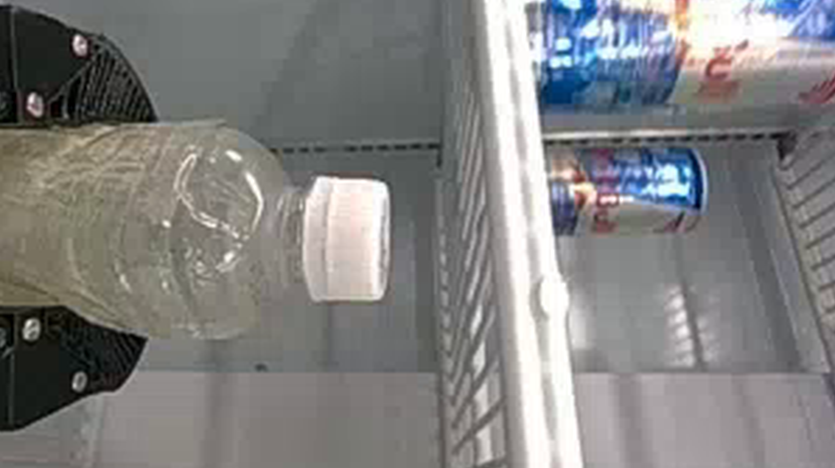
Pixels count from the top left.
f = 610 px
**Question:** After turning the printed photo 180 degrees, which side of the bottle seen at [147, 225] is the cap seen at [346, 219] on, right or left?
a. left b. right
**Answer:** a

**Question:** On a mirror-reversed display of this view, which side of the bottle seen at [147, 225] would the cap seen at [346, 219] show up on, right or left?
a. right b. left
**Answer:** b

